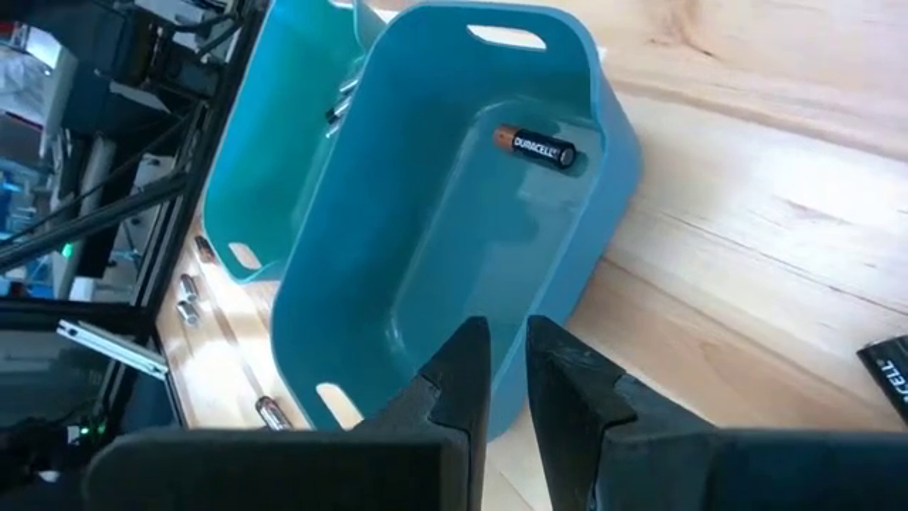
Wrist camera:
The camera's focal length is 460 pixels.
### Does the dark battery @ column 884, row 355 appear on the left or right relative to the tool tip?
right

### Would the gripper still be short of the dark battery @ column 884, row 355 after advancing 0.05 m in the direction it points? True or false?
false

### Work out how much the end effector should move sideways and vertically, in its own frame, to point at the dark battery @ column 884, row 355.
0.119 m right; 0.021 m down

